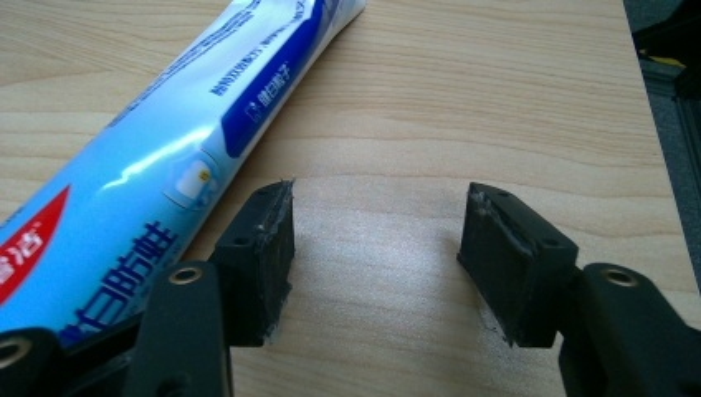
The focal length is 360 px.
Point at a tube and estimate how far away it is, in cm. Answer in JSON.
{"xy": [109, 220], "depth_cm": 7.8}
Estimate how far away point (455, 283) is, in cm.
10.5
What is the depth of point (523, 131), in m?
0.134
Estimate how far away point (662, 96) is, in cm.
116.2
